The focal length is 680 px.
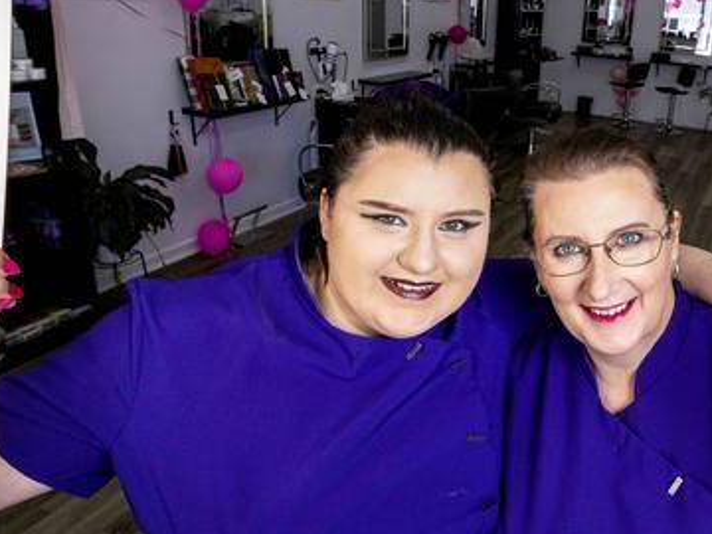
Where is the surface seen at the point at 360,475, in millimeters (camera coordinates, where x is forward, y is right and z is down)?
(1019, 11, 308)

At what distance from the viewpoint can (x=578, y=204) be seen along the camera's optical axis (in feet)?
3.51

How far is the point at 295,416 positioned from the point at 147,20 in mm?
3964

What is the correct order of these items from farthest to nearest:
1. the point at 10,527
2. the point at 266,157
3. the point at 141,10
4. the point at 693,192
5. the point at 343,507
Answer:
the point at 693,192, the point at 266,157, the point at 141,10, the point at 10,527, the point at 343,507

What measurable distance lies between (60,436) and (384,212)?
552mm

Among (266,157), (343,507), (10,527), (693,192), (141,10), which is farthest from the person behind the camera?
(693,192)

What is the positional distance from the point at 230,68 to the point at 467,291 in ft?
13.8

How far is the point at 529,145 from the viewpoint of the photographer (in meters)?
8.63

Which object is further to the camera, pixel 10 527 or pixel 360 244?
pixel 10 527

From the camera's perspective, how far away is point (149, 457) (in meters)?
1.04

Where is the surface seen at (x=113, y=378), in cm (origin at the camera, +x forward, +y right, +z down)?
(103, -34, 16)

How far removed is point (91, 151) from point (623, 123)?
9.01m

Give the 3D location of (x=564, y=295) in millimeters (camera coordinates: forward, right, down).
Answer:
(1078, 341, 47)

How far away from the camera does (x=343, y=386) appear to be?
1.05m

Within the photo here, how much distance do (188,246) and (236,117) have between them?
1.03 metres

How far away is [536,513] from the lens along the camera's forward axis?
1025mm

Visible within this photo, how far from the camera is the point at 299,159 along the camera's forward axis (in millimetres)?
6001

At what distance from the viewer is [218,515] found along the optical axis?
1029 mm

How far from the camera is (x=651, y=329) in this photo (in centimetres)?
105

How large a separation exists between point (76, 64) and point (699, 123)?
9.77m

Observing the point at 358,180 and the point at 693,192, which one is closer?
the point at 358,180

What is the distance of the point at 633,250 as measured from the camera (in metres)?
1.05
